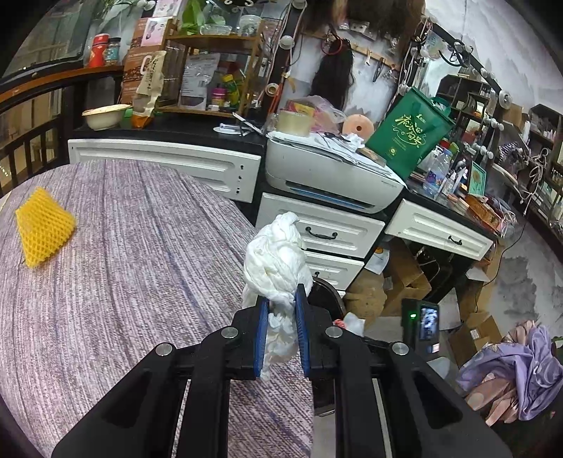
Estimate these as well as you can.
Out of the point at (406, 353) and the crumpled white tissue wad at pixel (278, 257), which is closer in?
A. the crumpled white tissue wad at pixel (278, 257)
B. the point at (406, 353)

B.

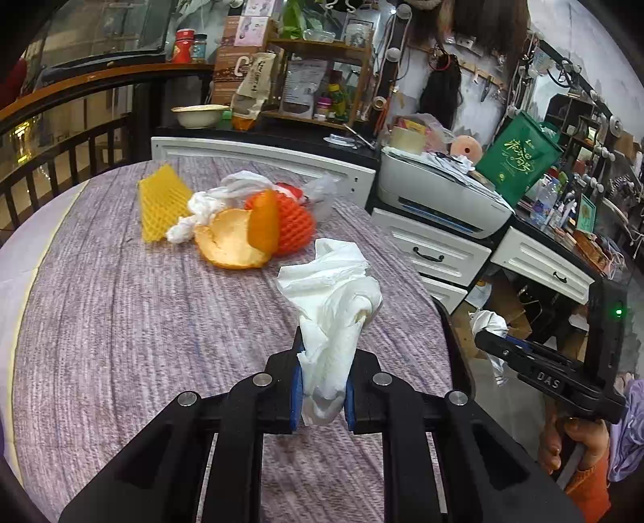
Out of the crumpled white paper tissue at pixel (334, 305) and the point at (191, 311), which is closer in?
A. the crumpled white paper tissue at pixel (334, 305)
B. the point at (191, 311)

A.

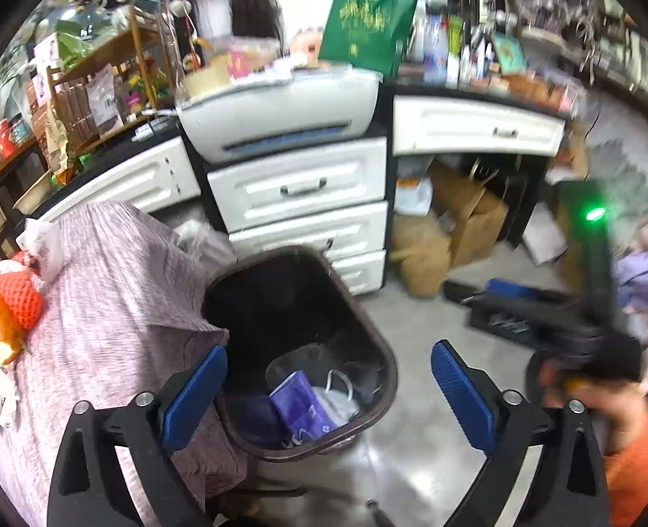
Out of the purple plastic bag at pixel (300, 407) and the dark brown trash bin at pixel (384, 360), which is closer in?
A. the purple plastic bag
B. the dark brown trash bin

B.

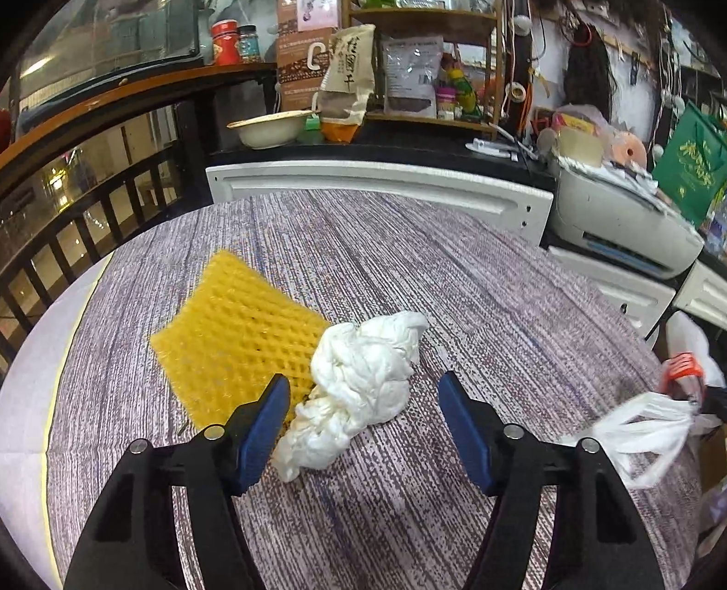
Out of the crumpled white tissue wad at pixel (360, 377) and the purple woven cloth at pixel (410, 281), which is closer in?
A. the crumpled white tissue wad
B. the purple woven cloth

A.

